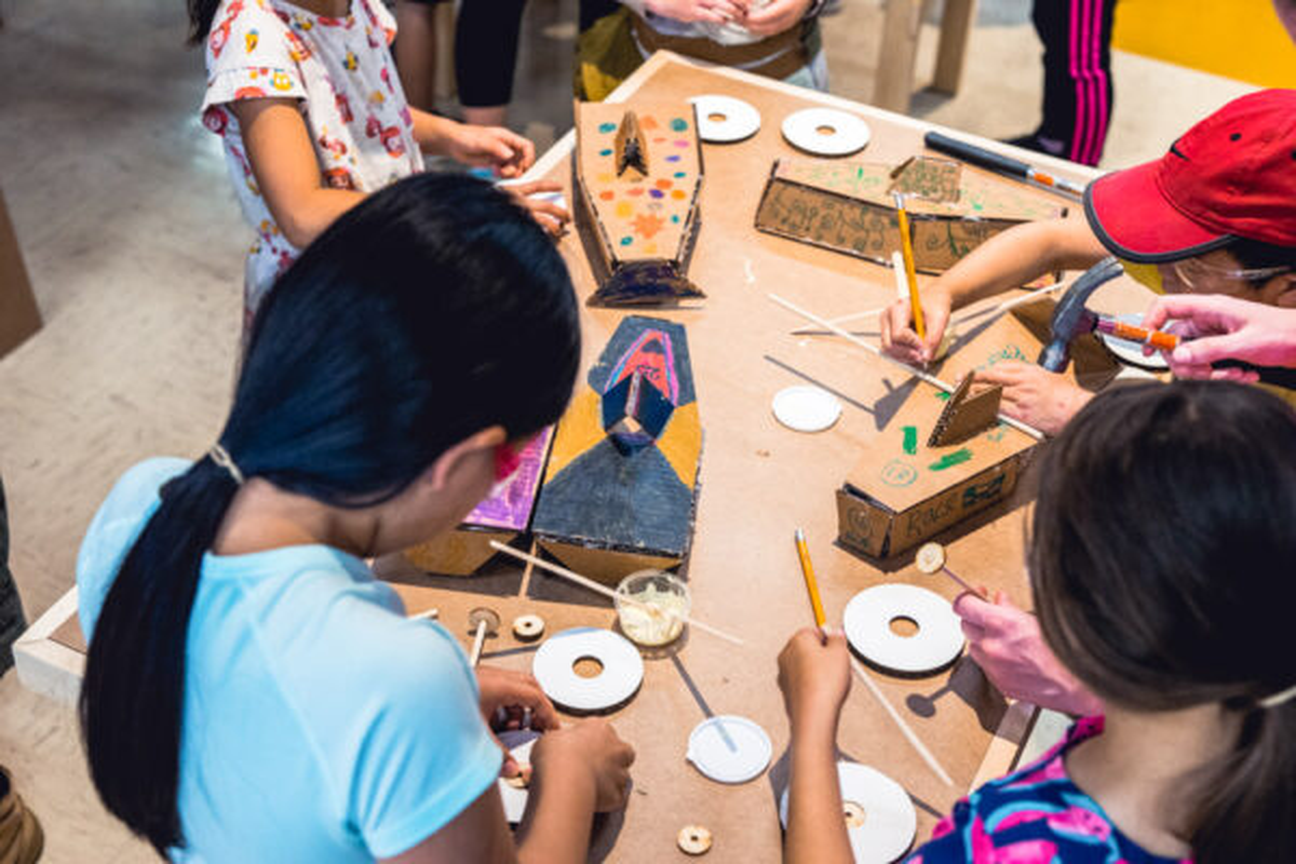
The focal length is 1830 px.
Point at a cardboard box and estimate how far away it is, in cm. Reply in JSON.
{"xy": [873, 214], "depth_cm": 194.2}
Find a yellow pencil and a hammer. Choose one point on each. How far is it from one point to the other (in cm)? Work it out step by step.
Yellow pencil: pixel (910, 266), depth ~ 181.3 cm
Hammer: pixel (1076, 314), depth ~ 178.7 cm
Gap in the image plane ~ 16.6 cm
Depth gap = 181.3 - 178.7 = 2.6 cm
Total distance = sqrt(gap in the image plane**2 + depth gap**2) = sqrt(16.6**2 + 2.6**2) = 16.8 cm
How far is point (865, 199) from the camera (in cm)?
194.2
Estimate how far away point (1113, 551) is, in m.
1.212
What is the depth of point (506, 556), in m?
1.618
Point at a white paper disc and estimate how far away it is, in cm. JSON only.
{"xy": [903, 646], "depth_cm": 155.4}
